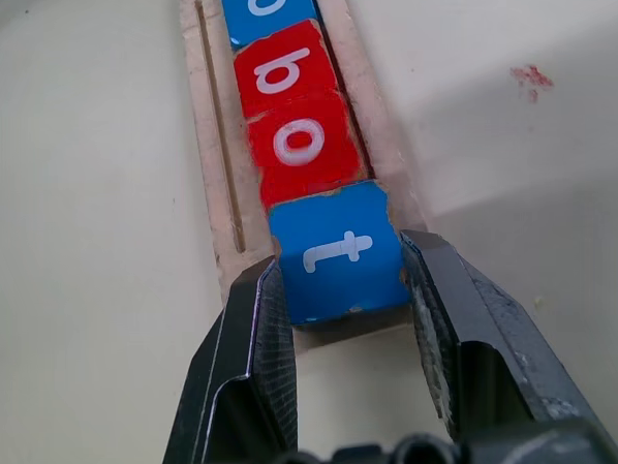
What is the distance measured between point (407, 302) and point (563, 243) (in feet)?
0.158

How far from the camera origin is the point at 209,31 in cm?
14.0

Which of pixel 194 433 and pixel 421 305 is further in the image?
pixel 421 305

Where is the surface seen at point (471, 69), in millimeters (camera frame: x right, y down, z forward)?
(50, -50, 125)

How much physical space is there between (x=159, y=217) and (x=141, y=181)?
0.015 meters

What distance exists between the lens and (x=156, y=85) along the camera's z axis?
0.461 ft

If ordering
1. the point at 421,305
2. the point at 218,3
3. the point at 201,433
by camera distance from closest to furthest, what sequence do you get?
1. the point at 201,433
2. the point at 421,305
3. the point at 218,3

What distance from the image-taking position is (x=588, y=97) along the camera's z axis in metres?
0.117

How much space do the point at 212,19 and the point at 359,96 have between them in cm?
6.2

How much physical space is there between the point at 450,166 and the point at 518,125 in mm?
24

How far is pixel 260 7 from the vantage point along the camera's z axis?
13.4 cm

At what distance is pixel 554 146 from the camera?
114 mm

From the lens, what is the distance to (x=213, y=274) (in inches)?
4.57

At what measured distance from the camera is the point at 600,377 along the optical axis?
9.4 cm

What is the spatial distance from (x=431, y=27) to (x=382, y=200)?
68 millimetres

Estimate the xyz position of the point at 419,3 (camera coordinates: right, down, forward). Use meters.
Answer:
(0.036, -0.076, 0.134)

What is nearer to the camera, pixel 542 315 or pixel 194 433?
pixel 194 433

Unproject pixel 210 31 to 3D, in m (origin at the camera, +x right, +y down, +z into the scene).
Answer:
(-0.034, -0.070, 0.140)

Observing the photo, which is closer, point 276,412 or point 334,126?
point 276,412

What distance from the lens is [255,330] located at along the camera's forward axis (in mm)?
69

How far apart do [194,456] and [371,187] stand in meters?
0.075

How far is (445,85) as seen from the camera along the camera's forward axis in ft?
0.406

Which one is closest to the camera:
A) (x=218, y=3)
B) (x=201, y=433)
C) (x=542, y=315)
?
(x=201, y=433)
